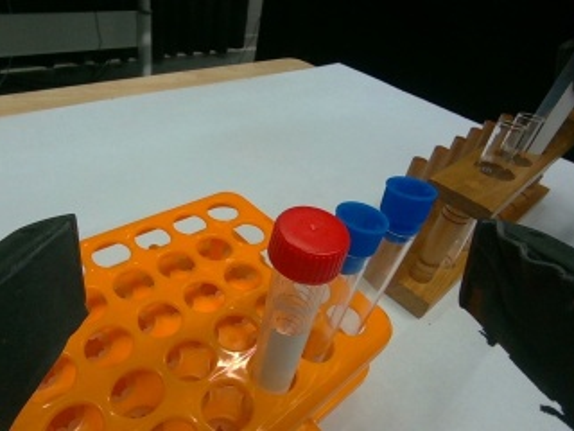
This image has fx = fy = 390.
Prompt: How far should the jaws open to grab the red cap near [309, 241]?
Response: Probably around 1.9 cm.

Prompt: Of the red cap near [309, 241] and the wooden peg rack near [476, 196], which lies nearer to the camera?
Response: The red cap is nearer the lens.

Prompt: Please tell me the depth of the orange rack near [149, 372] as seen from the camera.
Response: Roughly 14.4 cm from the viewpoint.

